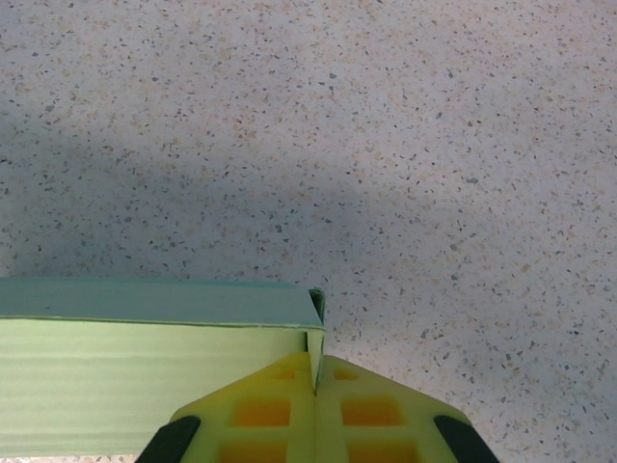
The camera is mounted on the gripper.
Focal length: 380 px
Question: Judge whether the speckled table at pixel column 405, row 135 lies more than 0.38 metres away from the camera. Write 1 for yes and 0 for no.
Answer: 0

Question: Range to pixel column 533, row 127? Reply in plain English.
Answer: Approximately 0.241 metres.

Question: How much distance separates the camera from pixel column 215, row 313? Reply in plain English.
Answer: 0.084 metres, roughly.

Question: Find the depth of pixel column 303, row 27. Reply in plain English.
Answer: Approximately 0.247 metres.

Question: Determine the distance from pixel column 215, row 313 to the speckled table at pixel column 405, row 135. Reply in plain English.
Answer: The distance is about 0.187 metres.

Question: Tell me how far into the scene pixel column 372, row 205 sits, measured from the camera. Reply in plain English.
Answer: 0.220 metres.

